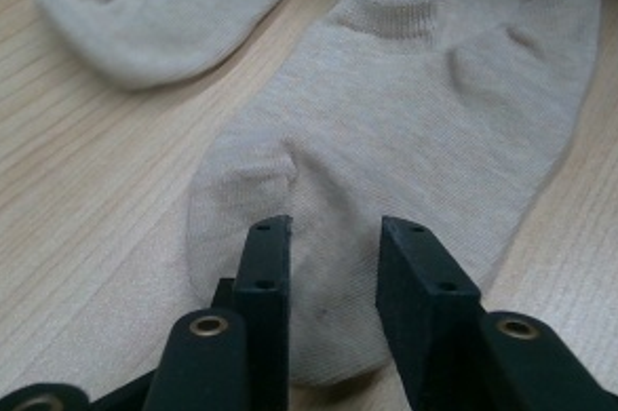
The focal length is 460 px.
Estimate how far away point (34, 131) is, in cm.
13.6
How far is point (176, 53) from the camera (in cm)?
15.1
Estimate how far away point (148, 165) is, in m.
0.131
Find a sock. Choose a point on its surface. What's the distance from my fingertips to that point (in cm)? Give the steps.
Where the fingertips would meet: pixel (330, 260), depth: about 11.4 cm
Sock: pixel (408, 121), depth: about 12.8 cm
Ahead = object depth - fingertip depth = 12.8 - 11.4 = 1.4 cm
Right of the fingertips: about 2.3 cm
Down from the fingertips: about -3.8 cm
Straight-line distance = sqrt(ahead^2 + right^2 + down^2) = sqrt(1.4^2 + 2.3^2 + (-3.8)^2) = 4.7 cm
